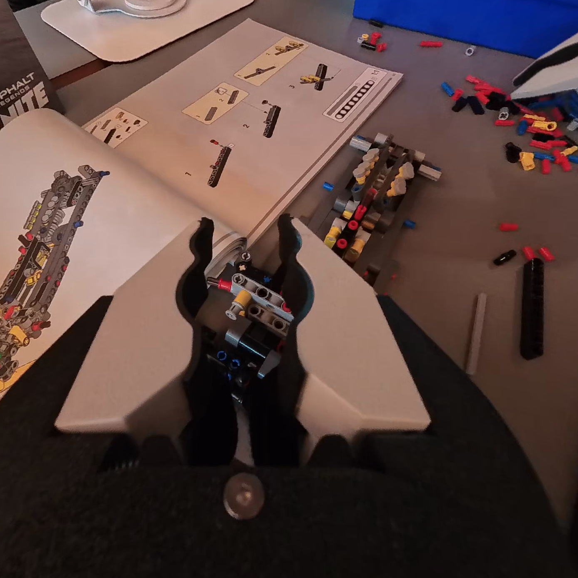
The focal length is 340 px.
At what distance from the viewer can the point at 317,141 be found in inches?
11.18

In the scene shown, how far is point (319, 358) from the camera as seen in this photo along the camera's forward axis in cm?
8.0

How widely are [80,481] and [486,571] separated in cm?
5.9

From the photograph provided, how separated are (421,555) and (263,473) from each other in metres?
0.023

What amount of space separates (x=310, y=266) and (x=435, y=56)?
38.4 cm

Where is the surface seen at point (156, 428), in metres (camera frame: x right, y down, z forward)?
(-0.026, 0.027, 0.065)

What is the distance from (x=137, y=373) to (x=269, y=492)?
37 mm

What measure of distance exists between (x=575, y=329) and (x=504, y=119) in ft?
0.640

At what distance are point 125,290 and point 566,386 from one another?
24.1 cm

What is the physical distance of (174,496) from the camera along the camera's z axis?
0.166ft

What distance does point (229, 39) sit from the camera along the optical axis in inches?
13.57

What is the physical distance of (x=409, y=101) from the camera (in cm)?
32.4

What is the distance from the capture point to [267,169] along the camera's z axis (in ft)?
0.858

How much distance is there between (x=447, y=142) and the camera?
0.992 ft

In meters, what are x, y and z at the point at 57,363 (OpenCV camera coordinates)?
(-0.052, 0.016, 0.070)

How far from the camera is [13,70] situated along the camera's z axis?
0.218m

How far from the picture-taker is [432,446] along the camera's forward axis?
0.066 metres

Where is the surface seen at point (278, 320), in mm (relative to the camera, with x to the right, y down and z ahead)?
(-8, 16, 190)
